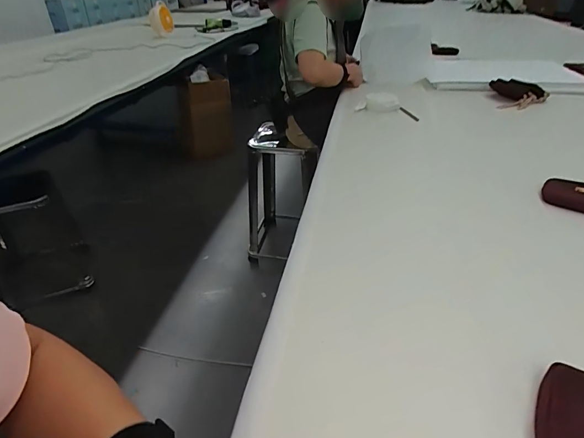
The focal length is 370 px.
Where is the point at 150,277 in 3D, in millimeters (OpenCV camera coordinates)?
(-674, 282, 1768)

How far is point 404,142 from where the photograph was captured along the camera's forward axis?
42.89 inches

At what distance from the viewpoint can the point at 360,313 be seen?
45.9cm

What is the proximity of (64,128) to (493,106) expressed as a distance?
1.516 meters

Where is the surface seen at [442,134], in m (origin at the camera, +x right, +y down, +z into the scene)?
(0.447, -0.248, 1.096)

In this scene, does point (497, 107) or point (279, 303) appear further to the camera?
point (497, 107)

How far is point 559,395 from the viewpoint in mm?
346

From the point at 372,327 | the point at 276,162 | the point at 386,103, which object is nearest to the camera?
the point at 372,327

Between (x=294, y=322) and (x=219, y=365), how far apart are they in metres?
0.999

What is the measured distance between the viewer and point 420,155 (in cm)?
107.8

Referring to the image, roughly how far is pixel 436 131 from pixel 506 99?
25.0cm

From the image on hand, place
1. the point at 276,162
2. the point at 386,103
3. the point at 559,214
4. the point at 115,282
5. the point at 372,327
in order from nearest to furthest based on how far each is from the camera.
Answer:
the point at 372,327 < the point at 559,214 < the point at 386,103 < the point at 276,162 < the point at 115,282

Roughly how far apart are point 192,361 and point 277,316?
39.95 inches

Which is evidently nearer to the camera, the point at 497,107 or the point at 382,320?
the point at 382,320

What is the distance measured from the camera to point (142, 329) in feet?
5.447

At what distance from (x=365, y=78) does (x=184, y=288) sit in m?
1.266

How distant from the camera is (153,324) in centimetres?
168.2

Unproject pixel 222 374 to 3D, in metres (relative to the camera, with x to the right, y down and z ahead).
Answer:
(-0.249, 0.557, 1.314)

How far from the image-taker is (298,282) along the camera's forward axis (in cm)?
50.6

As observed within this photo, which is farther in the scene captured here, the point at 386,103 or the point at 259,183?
the point at 259,183

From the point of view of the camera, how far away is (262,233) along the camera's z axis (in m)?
1.993

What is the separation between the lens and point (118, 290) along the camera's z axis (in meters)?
1.719

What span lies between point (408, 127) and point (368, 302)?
77.0 cm
